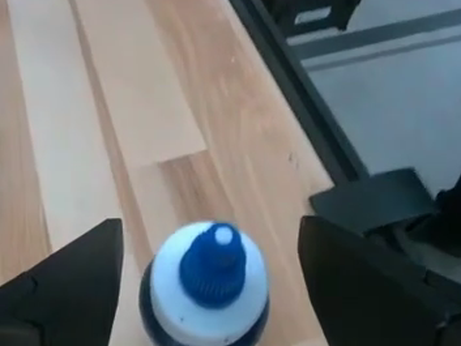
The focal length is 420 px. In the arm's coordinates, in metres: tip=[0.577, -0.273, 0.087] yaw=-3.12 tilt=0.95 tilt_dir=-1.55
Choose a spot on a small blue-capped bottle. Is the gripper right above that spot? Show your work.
Small blue-capped bottle: at (205, 274)
Spot straight below the gripper: (201, 320)
Offset right in the picture: about -0.004 m
Offset up in the picture: about -0.017 m (measured parallel to the ground, though from here the point appears above the landing spot)
Picture right, in the arm's axes = (cos(yaw), sin(yaw)) = (cos(-3.12), sin(-3.12)) = (-1.000, -0.022)
Picture up, in the arm's axes = (-sin(yaw), cos(yaw)) = (0.022, -1.000)
Move = offset right * picture right + offset up * picture up = -0.004 * (-1.000, -0.022) + (-0.017) * (0.022, -1.000) = (0.004, 0.017) m
Goal = tip + move = (0.577, -0.273) + (0.004, 0.017) = (0.581, -0.256) m
Length of the move = sqrt(0.004^2 + 0.017^2) = 0.017 m
Lined up (within 0.02 m)? 0.017 < 0.02, so yes
